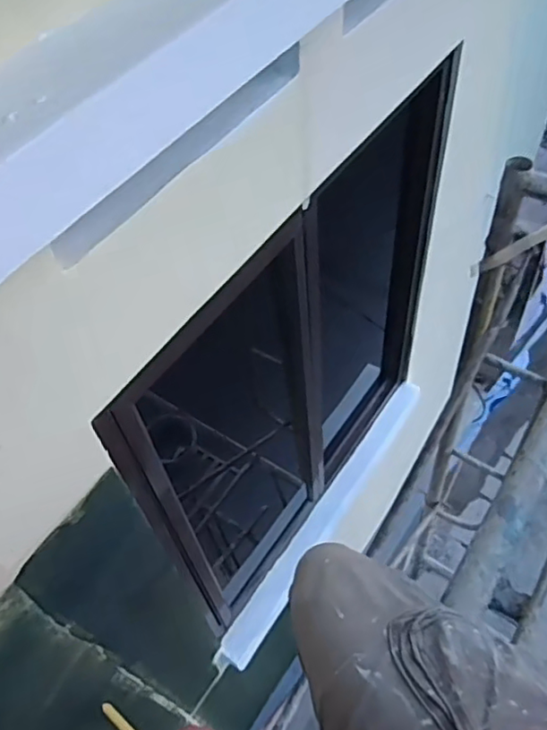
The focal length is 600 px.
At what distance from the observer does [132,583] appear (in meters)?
1.06

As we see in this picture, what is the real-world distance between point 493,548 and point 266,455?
2271 millimetres

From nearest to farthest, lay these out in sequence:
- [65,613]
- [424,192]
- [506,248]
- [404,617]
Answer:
1. [404,617]
2. [65,613]
3. [506,248]
4. [424,192]

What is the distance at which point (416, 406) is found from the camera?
222.5cm

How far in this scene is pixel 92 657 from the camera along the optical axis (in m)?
1.04

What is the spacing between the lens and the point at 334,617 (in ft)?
1.82

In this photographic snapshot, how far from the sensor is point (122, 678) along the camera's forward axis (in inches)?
46.50

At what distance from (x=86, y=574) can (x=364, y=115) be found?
131.0 cm

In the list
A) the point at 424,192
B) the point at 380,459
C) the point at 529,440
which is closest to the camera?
the point at 529,440

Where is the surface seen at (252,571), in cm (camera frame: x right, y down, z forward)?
(-6.2, 60.5, 175.1)

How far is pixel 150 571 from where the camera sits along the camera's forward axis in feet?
3.58

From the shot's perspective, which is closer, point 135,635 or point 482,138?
point 135,635

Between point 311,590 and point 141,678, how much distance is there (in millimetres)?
873

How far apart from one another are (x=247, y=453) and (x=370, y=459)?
0.92 metres

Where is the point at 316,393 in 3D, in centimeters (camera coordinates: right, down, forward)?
(10.5, 7.2, 149.4)

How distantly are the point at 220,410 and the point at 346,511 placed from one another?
1013 millimetres

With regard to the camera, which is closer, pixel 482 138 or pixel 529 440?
pixel 529 440

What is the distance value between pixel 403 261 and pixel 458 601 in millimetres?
1275

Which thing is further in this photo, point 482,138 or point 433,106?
point 482,138

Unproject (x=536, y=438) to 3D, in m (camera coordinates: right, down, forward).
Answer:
(0.308, 0.086, 0.717)

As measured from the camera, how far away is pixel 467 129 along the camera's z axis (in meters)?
1.86

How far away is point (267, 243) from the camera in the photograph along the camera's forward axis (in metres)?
0.95

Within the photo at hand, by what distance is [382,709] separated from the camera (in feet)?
1.56
